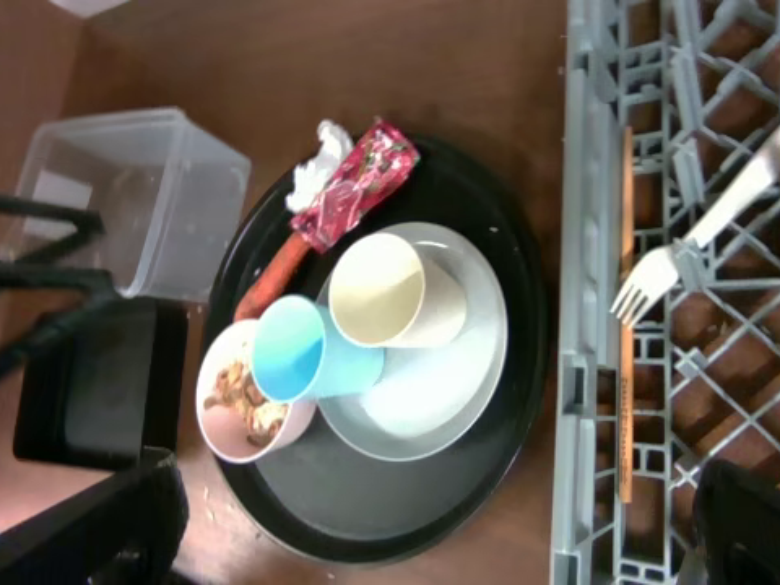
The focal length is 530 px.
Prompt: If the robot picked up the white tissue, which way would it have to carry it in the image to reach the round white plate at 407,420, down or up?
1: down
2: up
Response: 1

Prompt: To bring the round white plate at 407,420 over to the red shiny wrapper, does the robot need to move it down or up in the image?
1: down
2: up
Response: 2

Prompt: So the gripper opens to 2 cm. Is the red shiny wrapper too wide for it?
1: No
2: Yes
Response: 2

